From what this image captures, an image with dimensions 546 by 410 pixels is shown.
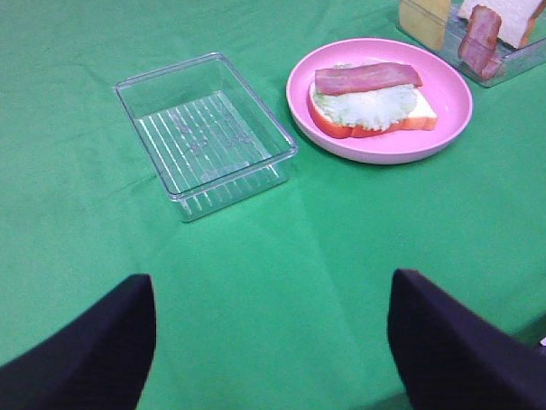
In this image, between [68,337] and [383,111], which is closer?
[68,337]

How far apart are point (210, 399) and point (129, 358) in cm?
26.3

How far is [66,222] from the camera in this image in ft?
1.439

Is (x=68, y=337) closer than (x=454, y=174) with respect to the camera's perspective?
Yes

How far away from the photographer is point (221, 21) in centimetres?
67.0

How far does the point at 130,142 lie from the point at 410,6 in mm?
420

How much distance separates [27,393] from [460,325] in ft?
0.251

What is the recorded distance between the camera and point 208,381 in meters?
0.348

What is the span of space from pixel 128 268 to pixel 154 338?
30.4cm

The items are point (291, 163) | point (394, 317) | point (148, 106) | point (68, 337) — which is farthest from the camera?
point (148, 106)

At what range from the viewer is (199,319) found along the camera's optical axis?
378mm

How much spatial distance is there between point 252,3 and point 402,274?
0.682 m

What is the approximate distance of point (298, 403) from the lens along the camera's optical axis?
0.339 metres

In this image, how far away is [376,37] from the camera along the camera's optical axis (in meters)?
0.639

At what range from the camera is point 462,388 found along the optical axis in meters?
0.083

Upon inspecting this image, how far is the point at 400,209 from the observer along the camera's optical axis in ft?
1.472

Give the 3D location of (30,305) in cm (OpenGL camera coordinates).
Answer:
(-20.7, -8.5, -38.5)

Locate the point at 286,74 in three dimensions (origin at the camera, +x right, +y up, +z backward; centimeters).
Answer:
(1.8, 17.3, -58.5)

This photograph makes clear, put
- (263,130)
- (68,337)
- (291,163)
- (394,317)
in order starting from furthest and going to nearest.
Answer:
(263,130) → (291,163) → (394,317) → (68,337)

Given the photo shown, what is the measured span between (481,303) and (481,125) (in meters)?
0.232

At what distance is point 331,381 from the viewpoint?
34.8 cm

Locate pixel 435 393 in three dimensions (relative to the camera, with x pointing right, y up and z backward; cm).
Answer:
(3.4, -3.9, -9.6)

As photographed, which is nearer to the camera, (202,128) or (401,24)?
(202,128)
